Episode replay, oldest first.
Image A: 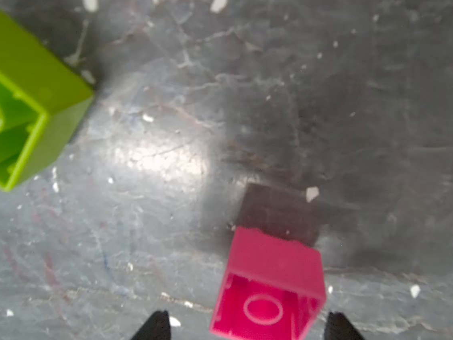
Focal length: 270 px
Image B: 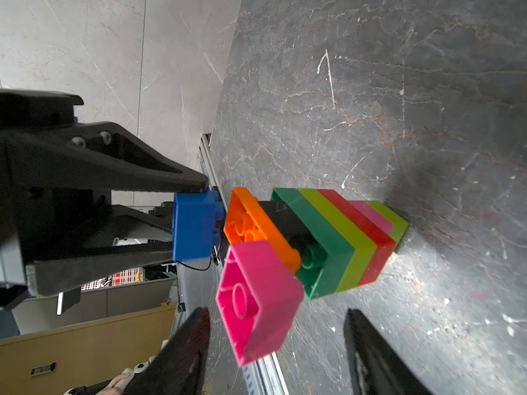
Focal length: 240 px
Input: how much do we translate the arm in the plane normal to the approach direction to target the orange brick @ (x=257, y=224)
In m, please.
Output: Left: 0.013 metres, up: 0.016 metres
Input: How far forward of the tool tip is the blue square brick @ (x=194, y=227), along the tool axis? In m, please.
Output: 0.040 metres
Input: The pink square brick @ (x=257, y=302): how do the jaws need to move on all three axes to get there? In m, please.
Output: Left: 0.008 metres, up: 0.017 metres, back: 0.006 metres
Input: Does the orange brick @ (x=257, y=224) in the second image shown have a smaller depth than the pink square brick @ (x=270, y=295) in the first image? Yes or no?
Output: No
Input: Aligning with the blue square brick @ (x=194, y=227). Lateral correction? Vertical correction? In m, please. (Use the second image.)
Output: Left: 0.047 metres, up: 0.012 metres
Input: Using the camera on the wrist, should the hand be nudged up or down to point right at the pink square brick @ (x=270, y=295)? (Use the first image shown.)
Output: Up
